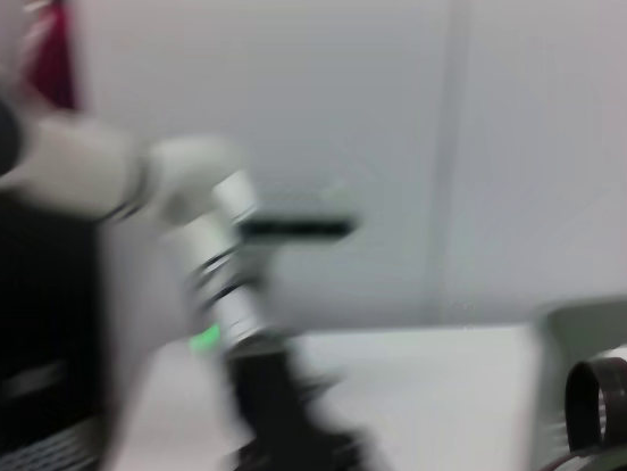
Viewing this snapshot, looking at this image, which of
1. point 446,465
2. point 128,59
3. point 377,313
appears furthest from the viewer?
point 377,313

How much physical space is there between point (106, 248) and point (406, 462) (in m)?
0.425

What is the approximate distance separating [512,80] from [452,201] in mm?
150

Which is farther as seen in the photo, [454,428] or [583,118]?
[583,118]

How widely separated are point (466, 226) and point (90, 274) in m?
0.436

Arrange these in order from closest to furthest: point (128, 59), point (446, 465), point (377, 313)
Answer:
point (446, 465) < point (128, 59) < point (377, 313)

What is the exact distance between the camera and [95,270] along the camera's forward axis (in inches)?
31.71

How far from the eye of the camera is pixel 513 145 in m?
0.768

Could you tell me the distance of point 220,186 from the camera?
58.4 cm

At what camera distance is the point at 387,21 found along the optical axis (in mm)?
712

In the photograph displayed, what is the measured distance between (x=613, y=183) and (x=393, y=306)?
29.5cm

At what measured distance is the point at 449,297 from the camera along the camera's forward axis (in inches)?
33.45

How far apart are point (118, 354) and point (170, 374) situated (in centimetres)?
14.7

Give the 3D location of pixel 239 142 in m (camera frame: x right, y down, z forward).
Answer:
(-0.082, -0.103, 0.767)

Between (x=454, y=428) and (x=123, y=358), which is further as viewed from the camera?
(x=123, y=358)

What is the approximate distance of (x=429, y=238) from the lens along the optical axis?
32.17 inches

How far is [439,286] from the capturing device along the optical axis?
33.20 inches

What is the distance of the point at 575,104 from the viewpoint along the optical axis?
746mm

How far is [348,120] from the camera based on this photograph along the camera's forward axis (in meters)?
0.757

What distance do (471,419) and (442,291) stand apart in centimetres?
21.3

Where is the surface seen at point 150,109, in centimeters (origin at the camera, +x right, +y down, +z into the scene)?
(-17.6, -13.6, 75.3)

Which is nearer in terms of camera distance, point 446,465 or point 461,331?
point 446,465

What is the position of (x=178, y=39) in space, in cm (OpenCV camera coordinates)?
(-13.9, -20.3, 72.4)
